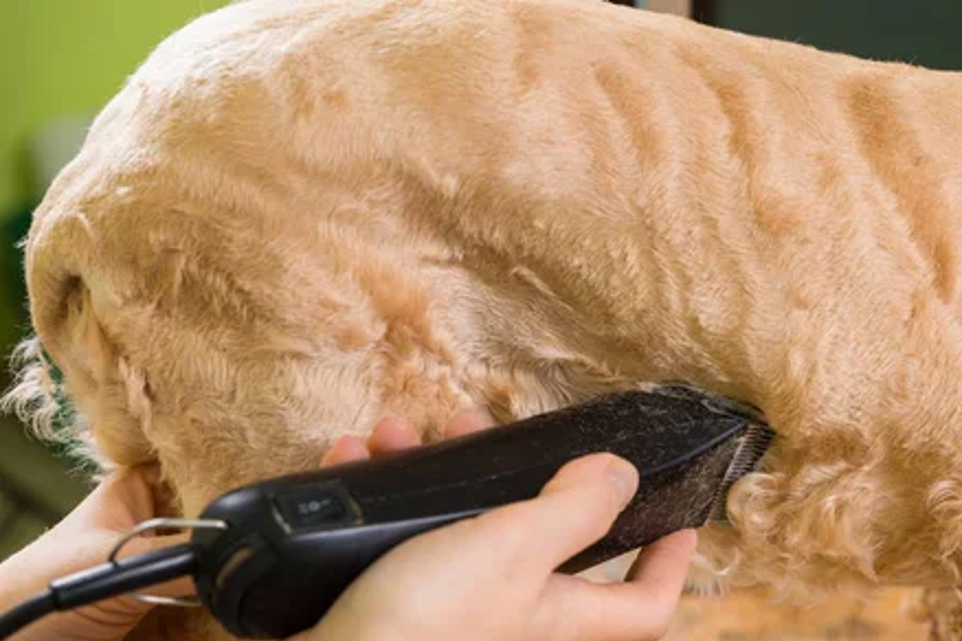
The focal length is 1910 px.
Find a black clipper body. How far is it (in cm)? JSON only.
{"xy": [455, 486], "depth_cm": 59.5}
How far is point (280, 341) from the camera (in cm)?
68.7
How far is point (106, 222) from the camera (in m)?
0.677
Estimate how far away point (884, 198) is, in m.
0.759
